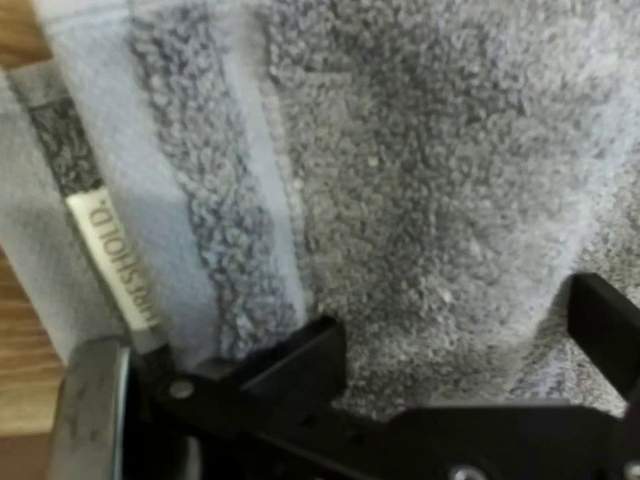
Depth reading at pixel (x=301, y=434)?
88 mm.

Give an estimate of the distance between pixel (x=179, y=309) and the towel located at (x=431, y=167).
70 mm.

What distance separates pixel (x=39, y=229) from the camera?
105 mm.

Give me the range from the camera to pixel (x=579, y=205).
143 mm.

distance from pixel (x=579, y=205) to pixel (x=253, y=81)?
102 mm.

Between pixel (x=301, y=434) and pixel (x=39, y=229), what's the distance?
67 mm.

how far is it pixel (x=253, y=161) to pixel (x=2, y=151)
47 mm.

